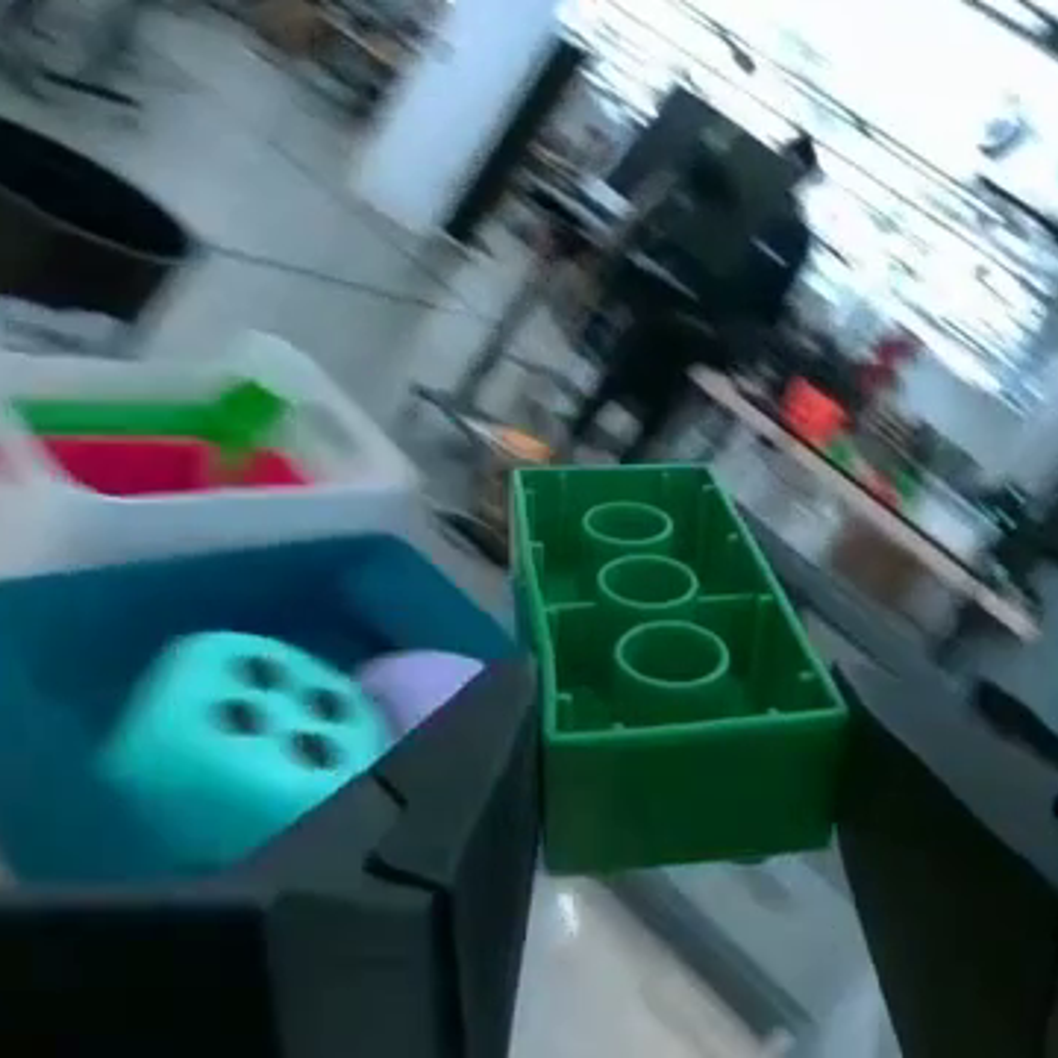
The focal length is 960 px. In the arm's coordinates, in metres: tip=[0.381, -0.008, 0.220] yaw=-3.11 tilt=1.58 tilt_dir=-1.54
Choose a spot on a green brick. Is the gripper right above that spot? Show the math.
Green brick: at (662, 648)
Going straight down, the gripper lands at: (690, 694)
Gap right in the image ≈ -0.005 m
Gap up in the image ≈ 0.001 m
Image right, in the arm's axes = (cos(yaw), sin(yaw)) = (cos(-3.11), sin(-3.11)) = (-1.000, -0.032)
Image up, in the arm's axes = (-sin(yaw), cos(yaw)) = (0.032, -1.000)
Move = gap right · image right + gap up · image up = -0.005 · (-1.000, -0.032) + 0.001 · (0.032, -1.000) = (0.005, -0.001) m
Target = tip + move = (0.381, -0.008) + (0.005, -0.001) = (0.386, -0.009) m
Length of the move = √(0.005² + (-0.001)²) = 0.005 m
Lined up (within 0.02 m)? 0.005 < 0.02, so yes
